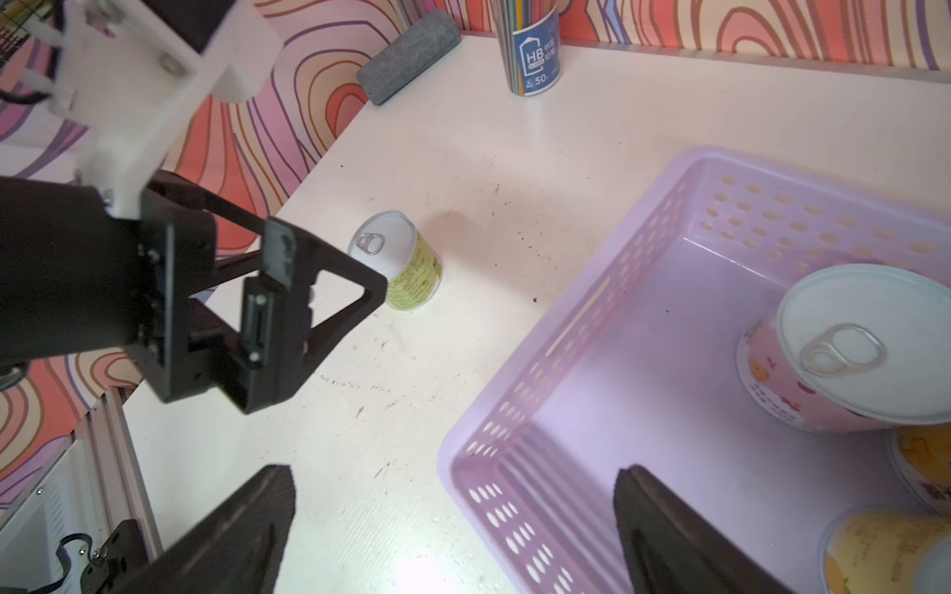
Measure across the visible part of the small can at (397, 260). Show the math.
Physical size ≈ 9.6 cm
Edges: (367, 221), (428, 299)
Size in the image = √((428 − 367)² + (299 − 221)²) = 99 px
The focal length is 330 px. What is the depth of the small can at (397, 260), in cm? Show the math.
Distance from the camera = focal length × physical size / size in the image = 330 × 9.6 / 99 = 32.0 cm
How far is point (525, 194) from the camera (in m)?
0.36
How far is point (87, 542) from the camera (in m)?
0.37
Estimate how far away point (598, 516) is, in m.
0.23
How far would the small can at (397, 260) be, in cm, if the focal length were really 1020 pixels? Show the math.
Distance from the camera = focal length × physical size / size in the image = 1020 × 9.6 / 99 = 98.9 cm
